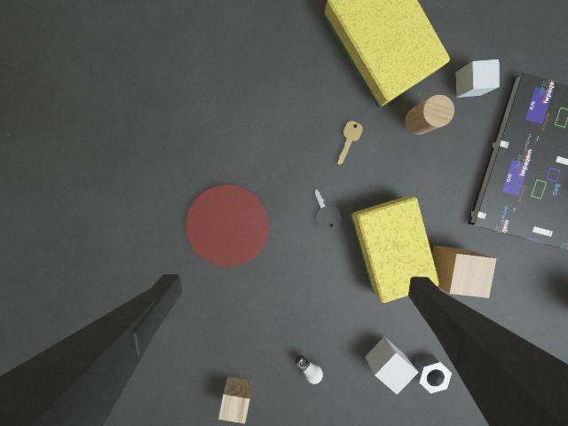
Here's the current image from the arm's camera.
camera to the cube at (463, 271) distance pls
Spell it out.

Twenty-seven centimetres

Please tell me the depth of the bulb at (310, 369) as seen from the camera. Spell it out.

Thirty centimetres

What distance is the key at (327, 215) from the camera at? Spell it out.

Thirty centimetres

